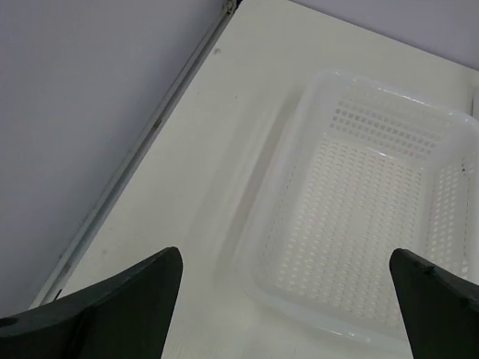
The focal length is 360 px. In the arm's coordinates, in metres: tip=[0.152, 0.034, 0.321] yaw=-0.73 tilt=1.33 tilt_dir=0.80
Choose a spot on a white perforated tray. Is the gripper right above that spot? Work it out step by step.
White perforated tray: at (377, 171)
Spot straight below the gripper: (247, 342)
Offset right in the image ≈ 0.184 m
Offset up in the image ≈ 0.260 m
Image right, in the arm's axes = (cos(yaw), sin(yaw)) = (cos(-0.73), sin(-0.73)) = (0.745, -0.667)
Image up, in the arm's axes = (-sin(yaw), cos(yaw)) = (0.667, 0.745)
Move = offset right × image right + offset up × image up = 0.184 × (0.745, -0.667) + 0.260 × (0.667, 0.745) = (0.310, 0.071) m
Goal = tip + move = (0.152, 0.034) + (0.310, 0.071) = (0.462, 0.105) m
Length of the move = √(0.310² + 0.071²) = 0.318 m
Lined up (within 0.02 m)? 0.318 ≥ 0.02, so no
